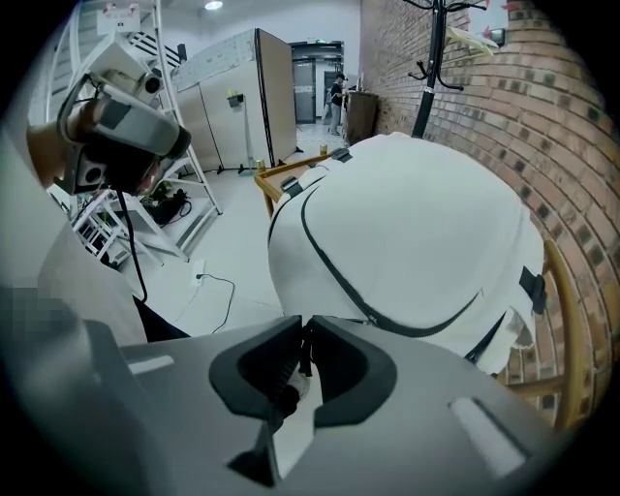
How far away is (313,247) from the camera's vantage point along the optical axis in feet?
0.58

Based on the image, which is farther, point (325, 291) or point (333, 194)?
point (333, 194)

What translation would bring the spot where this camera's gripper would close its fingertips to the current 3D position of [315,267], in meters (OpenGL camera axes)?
(0.015, 0.026, -0.069)

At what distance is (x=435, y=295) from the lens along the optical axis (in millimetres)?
97

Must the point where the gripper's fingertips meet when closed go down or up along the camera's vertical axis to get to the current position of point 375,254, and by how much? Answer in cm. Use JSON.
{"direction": "up", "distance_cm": 4.5}

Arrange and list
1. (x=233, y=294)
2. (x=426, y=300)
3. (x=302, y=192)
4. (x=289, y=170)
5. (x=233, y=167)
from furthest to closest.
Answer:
(x=233, y=167), (x=233, y=294), (x=289, y=170), (x=302, y=192), (x=426, y=300)

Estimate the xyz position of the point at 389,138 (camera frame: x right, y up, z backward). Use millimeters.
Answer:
(162, 215, -232)

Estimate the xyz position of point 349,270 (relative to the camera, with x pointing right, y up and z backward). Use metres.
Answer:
(0.039, -0.025, -0.139)

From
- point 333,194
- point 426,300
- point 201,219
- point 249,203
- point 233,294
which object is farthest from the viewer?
point 249,203

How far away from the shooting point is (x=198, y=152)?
5.874ft

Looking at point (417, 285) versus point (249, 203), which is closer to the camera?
point (417, 285)

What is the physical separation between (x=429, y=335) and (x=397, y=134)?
1.160 feet

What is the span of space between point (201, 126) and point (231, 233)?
185.2cm

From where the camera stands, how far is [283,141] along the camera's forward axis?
1925mm

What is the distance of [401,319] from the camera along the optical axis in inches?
4.12

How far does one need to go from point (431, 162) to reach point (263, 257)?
3.309ft

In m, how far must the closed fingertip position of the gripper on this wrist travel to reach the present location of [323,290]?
0.07

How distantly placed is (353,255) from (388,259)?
0.114 ft

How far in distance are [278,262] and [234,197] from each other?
1.60m

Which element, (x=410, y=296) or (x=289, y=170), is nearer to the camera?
(x=410, y=296)

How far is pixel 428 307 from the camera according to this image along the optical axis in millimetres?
96

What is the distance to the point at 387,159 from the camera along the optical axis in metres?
0.19

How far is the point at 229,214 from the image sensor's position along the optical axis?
131.0 centimetres

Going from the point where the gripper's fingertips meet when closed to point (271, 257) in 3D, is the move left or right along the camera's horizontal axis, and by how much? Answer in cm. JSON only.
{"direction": "left", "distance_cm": 5.9}

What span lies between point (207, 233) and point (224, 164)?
147.6 centimetres

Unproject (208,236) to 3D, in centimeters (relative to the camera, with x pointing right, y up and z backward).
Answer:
(-86.2, 7.5, -112.0)

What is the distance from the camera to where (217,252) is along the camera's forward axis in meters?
1.02
